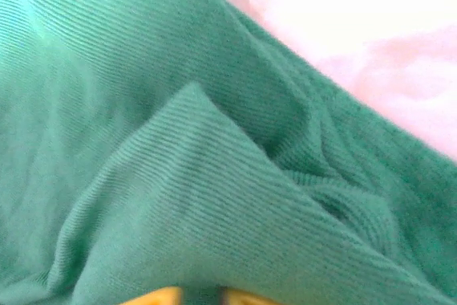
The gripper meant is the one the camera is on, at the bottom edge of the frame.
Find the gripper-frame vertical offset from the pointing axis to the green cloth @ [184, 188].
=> Up by 35 millimeters.
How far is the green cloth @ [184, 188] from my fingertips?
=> 36 millimeters.
